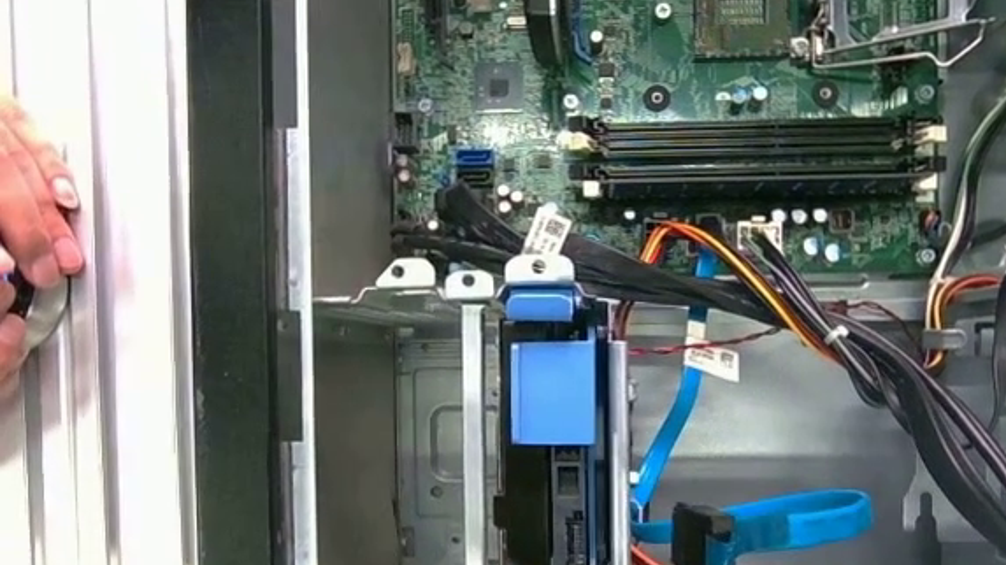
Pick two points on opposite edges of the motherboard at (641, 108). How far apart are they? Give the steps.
Real size ≈ 24.2 cm
Edge pixels: (397, 108), (938, 108)
Size in pixels = 938 - 397 = 541 px
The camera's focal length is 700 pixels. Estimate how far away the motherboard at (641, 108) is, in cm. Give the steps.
Depth = focal length · real size / size in pixels = 700 · 24.2 / 541 = 31.3 cm
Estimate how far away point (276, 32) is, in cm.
16.7
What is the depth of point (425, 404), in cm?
33.4
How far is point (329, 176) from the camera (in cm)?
22.2
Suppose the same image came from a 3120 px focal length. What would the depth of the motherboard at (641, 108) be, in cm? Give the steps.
Depth = focal length · real size / size in pixels = 3120 · 24.2 / 541 = 139.6 cm
